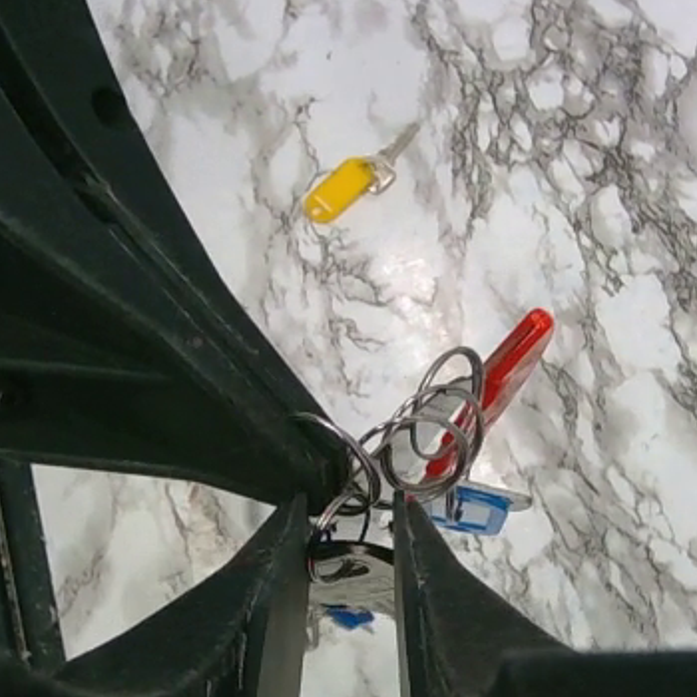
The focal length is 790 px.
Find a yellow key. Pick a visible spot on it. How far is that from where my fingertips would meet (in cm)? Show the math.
Where the fingertips would meet: pixel (351, 518), depth: about 14.9 cm
Yellow key: pixel (349, 180), depth: about 47.1 cm
Ahead = object depth - fingertip depth = 47.1 - 14.9 = 32.2 cm
Right of the fingertips: about -1.4 cm
Down from the fingertips: about -16.1 cm
Distance = sqrt(ahead^2 + right^2 + down^2) = sqrt(32.2^2 + (-1.4)^2 + (-16.1)^2) = 36.0 cm
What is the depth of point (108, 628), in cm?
42.6
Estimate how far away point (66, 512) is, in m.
0.44
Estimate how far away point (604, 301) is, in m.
0.44
